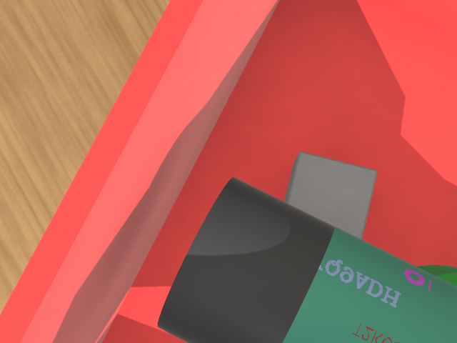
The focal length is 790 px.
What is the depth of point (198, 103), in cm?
29.9
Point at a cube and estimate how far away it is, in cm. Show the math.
Pixel: (332, 191)
Edge pixels: (289, 184), (369, 204)
Span in the image = sqrt((369 - 289)^2 + (204 - 184)^2) = 82 px
Physical span ≈ 3.6 cm
Depth = focal length * physical span / span in the image = 790 * 3.6 / 82 = 34.7 cm
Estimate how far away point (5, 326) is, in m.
0.204
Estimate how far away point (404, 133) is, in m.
0.382
